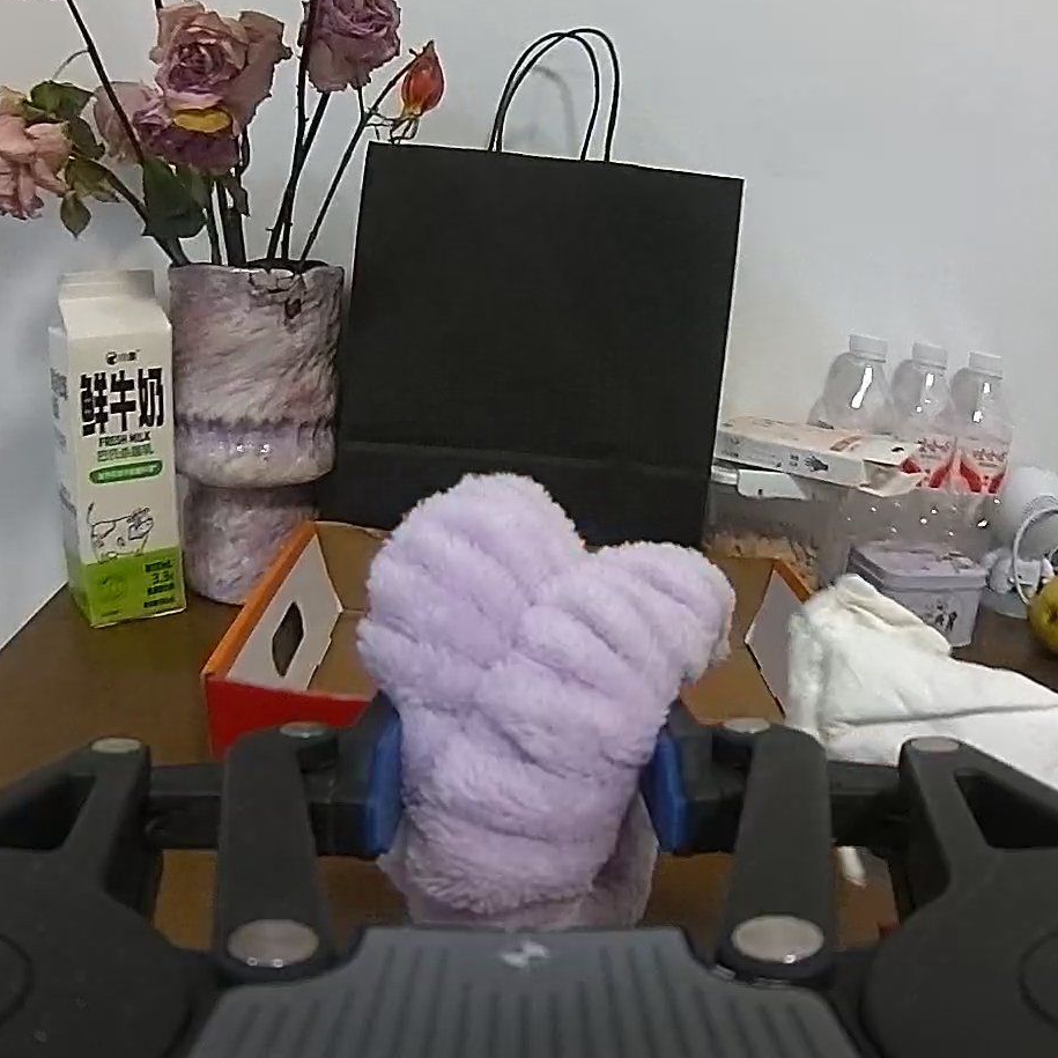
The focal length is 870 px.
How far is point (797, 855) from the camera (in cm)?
7.4
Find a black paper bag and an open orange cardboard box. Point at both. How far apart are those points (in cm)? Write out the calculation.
Black paper bag: pixel (539, 333), depth ≈ 56.5 cm
Open orange cardboard box: pixel (273, 651), depth ≈ 44.9 cm
Offset across the image ≈ 23.9 cm
Depth offset = 56.5 − 44.9 = 11.6 cm
Total distance = √(offset across the image² + depth offset²) = √(23.9² + 11.6²) = 26.6 cm
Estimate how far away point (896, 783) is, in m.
0.10
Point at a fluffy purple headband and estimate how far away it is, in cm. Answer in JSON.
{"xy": [533, 668], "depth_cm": 12.3}
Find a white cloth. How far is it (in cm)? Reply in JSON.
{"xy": [915, 692], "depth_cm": 17.3}
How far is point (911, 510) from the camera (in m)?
0.69
